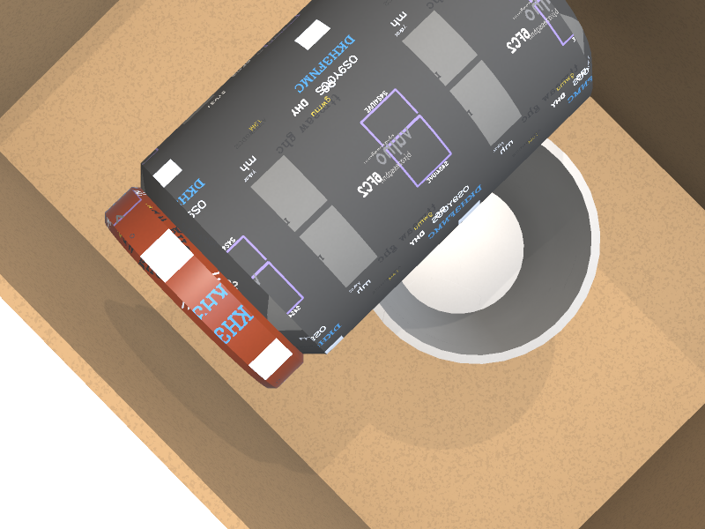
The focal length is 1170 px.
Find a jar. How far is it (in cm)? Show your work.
Position in the image: (345, 163)
Opposite edges: (265, 44), (449, 233)
Apparent size = sqrt((449 - 265)**2 + (233 - 44)**2) = 264 px
True size ~ 7.8 cm
Distance from the camera = focal length * true size / apparent size = 1170 * 7.8 / 264 = 34.6 cm
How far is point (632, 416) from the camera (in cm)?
48.4
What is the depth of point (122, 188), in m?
0.490
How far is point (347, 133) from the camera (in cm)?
32.2
